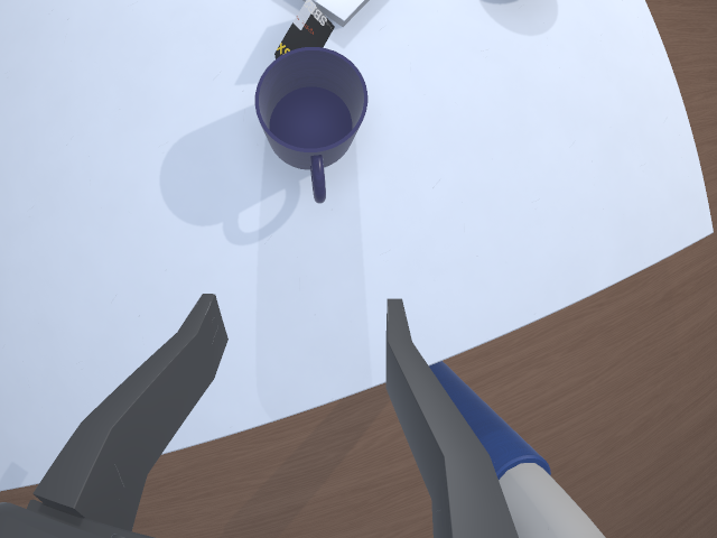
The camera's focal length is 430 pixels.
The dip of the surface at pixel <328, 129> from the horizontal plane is 0 degrees.
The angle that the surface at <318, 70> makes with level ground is 90 degrees.
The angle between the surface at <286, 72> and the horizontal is 90 degrees.
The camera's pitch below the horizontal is 82 degrees.
